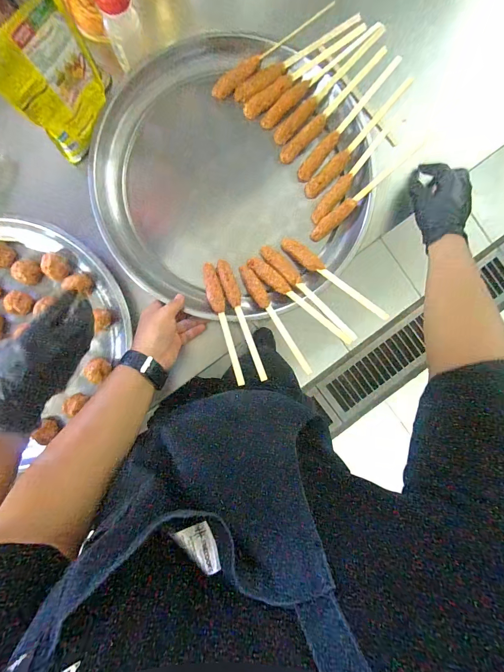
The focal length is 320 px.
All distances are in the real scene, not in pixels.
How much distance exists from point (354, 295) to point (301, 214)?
16.4 centimetres

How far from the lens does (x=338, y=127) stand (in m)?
0.517

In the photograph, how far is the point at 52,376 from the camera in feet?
1.302

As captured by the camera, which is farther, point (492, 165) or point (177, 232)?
point (492, 165)

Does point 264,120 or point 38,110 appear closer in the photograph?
point 38,110

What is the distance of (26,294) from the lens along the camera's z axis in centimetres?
51.3

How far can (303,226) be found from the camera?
543mm

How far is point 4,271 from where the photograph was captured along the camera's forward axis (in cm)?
51.3

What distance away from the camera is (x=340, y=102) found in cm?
50.9

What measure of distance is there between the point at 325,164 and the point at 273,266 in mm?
189

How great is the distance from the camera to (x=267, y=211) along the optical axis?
1.795ft

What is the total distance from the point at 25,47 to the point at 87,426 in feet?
1.503

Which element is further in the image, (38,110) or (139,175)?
(139,175)

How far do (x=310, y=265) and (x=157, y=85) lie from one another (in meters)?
0.368

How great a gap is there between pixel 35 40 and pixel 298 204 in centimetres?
39.9

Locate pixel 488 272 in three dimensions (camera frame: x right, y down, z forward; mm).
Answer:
(1132, -301, 1529)

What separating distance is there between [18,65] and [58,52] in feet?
0.189

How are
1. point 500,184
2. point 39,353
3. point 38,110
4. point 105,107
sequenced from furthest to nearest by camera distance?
point 500,184, point 105,107, point 38,110, point 39,353

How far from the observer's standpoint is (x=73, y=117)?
46.8cm

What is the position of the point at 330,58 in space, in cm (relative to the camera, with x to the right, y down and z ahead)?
(12.5, -44.1, 50.9)

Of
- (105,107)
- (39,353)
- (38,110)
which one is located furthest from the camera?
(105,107)

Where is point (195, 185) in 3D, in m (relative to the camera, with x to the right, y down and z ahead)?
(-0.095, -0.252, 0.536)

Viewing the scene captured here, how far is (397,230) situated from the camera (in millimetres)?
536
